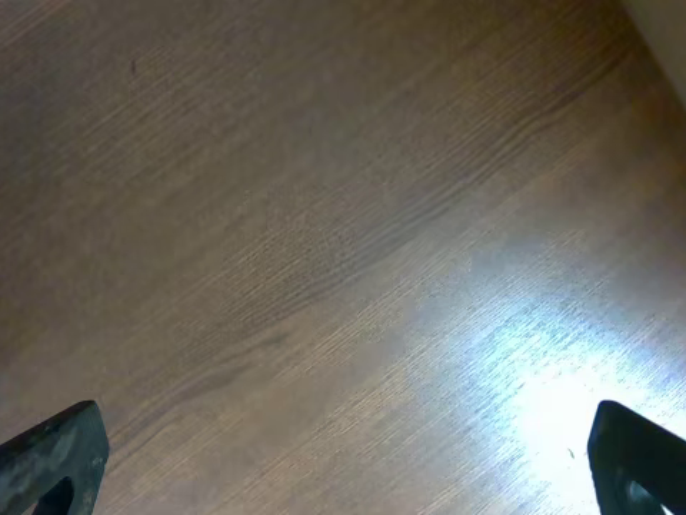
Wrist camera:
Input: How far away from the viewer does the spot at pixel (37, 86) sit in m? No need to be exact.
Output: 0.32 m.
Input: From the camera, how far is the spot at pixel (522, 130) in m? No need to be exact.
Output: 0.36 m.
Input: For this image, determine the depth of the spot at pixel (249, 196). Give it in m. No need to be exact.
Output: 0.34 m.
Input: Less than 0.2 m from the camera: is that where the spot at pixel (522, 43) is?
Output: No.
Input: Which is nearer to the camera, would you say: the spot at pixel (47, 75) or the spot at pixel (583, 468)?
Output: The spot at pixel (47, 75).
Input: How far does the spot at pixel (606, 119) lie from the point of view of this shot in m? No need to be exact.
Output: 0.37 m.
